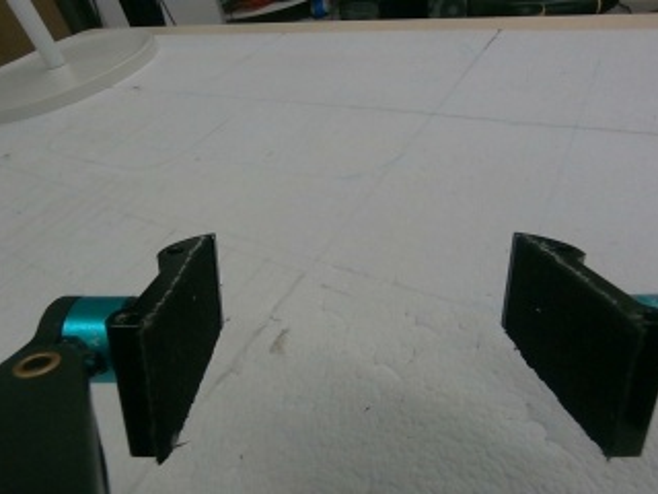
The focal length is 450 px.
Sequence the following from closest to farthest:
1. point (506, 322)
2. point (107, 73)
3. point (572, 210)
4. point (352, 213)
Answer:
point (506, 322) → point (572, 210) → point (352, 213) → point (107, 73)

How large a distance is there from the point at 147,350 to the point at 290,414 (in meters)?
0.08

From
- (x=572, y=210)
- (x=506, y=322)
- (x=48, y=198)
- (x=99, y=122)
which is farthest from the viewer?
(x=99, y=122)

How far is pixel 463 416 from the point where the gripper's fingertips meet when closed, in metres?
0.05

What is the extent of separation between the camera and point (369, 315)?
157mm

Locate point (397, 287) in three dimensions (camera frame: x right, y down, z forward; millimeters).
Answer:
(25, 15, 165)

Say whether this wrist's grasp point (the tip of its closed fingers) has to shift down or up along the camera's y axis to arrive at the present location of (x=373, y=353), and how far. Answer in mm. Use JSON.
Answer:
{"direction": "down", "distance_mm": 28}

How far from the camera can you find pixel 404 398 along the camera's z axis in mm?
132

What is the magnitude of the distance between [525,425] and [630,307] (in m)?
0.07

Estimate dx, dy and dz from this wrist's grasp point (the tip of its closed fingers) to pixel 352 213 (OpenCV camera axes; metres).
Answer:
(0.005, -0.022, 0.089)

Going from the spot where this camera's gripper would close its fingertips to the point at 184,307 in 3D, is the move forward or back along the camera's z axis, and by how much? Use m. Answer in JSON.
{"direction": "back", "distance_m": 0.031}

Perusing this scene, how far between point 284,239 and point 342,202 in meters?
0.03

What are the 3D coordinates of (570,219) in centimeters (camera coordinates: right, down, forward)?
(9.3, -1.1, 17.5)

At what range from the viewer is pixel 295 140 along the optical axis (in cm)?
26.2

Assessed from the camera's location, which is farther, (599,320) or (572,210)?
(572,210)

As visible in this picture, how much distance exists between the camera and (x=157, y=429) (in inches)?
2.72

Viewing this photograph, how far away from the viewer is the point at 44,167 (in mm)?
303

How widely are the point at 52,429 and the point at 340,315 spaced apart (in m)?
0.11

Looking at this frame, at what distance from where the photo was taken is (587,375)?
7.6cm

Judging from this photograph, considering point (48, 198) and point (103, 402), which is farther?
point (48, 198)

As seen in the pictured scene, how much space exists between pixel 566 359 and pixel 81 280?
197mm

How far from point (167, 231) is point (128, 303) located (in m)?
0.15

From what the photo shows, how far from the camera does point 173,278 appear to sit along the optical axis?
0.263 ft

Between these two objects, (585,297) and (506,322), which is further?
(506,322)

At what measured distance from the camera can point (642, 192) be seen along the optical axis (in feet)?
0.58

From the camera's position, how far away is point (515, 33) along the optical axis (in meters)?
0.32

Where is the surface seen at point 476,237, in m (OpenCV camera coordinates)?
(0.057, -0.004, 0.176)
